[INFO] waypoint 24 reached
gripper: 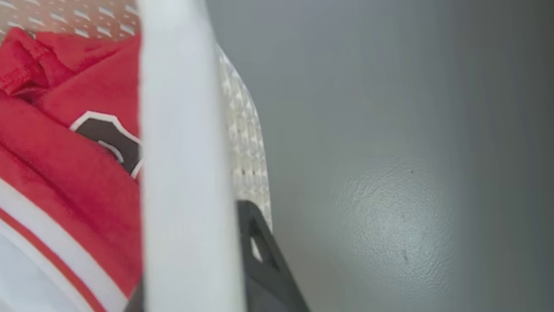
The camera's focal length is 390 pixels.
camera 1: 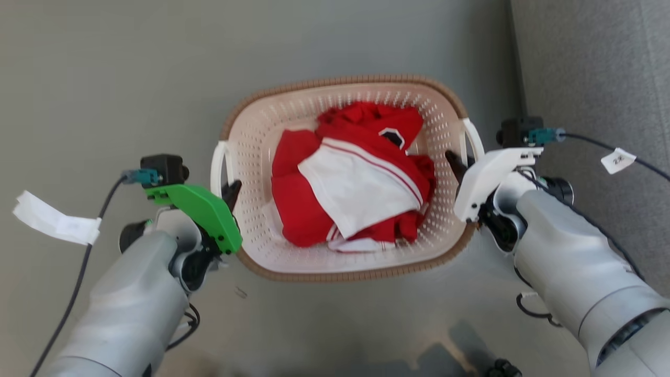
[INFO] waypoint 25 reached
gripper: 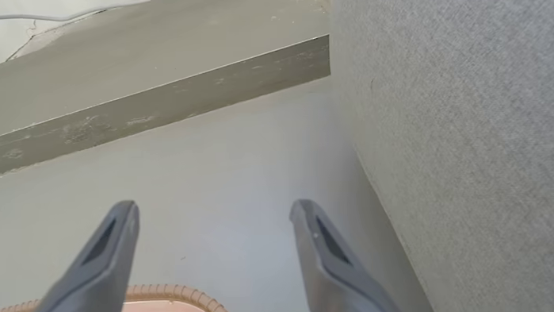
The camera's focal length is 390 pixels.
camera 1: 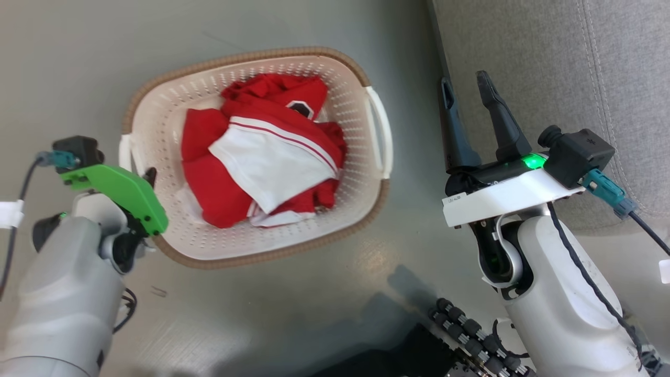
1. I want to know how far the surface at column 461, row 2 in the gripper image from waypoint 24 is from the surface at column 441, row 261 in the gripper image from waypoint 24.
18.6 centimetres
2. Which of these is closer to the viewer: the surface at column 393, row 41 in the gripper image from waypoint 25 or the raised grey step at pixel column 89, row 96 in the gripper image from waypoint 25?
the surface at column 393, row 41 in the gripper image from waypoint 25
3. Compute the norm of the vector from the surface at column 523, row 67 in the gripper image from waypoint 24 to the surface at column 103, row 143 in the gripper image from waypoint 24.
28.4 centimetres
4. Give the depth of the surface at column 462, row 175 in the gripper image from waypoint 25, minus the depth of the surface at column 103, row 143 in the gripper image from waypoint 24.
3.8 centimetres
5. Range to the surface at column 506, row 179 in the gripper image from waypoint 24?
29.4 centimetres
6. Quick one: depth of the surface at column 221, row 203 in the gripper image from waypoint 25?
50.3 centimetres
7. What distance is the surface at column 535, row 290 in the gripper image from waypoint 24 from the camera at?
28.2 centimetres
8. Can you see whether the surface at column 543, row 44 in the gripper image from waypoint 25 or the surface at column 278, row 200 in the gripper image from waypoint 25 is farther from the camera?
the surface at column 278, row 200 in the gripper image from waypoint 25
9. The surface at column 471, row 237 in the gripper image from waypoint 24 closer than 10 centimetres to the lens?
no
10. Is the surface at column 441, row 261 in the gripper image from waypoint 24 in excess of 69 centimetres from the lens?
no
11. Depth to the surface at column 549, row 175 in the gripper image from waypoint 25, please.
16.6 centimetres
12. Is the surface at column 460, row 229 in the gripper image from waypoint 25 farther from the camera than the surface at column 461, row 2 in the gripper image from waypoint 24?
no
